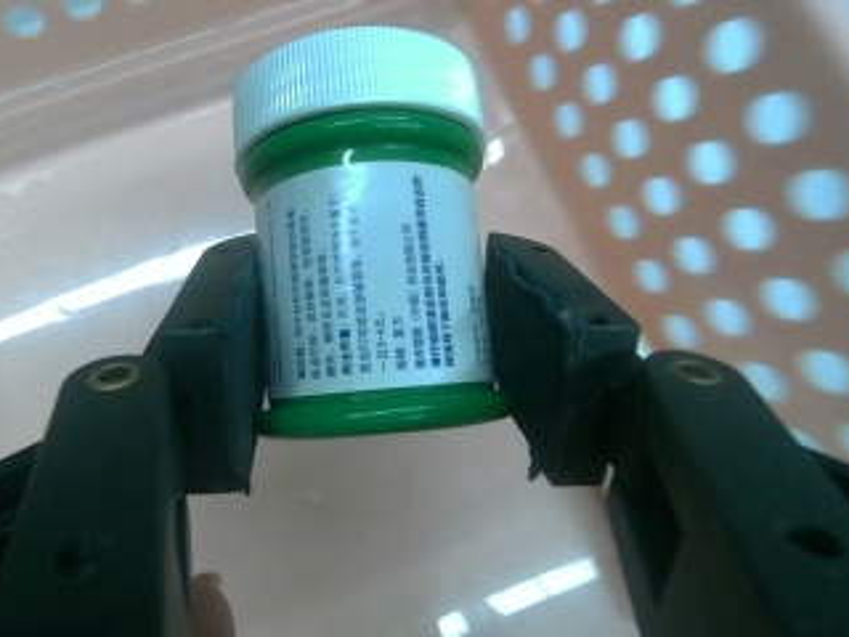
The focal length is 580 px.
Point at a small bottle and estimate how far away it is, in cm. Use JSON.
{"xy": [359, 102], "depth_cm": 8.8}
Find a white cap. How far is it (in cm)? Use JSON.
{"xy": [362, 65], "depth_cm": 8.9}
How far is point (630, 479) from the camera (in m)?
0.074
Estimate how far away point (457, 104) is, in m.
0.093
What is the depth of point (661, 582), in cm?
6.5
